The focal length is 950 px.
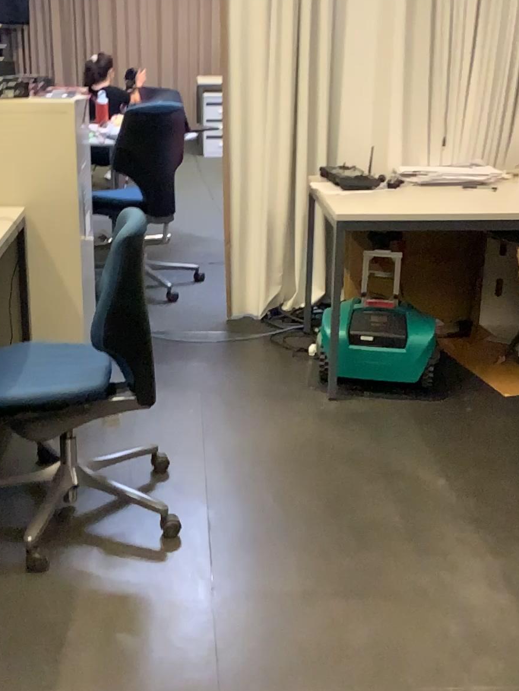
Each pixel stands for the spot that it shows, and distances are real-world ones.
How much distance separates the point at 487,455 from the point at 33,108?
2.00m

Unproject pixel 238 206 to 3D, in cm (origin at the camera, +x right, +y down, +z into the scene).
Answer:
(-10, -64, 433)

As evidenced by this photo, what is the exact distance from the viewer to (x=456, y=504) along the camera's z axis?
294 centimetres

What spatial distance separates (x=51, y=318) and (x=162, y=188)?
1271mm

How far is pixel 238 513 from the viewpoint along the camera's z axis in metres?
2.85

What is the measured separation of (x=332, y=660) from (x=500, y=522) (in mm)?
837

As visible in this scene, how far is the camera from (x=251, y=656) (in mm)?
2254

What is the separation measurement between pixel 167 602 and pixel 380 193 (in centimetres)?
202

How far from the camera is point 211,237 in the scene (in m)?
4.79

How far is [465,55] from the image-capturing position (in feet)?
13.8

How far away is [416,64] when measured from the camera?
166 inches

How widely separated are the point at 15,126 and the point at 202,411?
1.26 metres

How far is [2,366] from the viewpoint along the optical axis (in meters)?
2.72

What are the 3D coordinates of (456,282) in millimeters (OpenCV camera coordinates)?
(913, -296, 4461)

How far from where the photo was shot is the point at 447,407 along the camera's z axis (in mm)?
3658

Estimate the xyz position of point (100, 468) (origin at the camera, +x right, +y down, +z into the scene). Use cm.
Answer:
(-51, 39, 302)

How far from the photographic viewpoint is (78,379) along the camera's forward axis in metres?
2.62
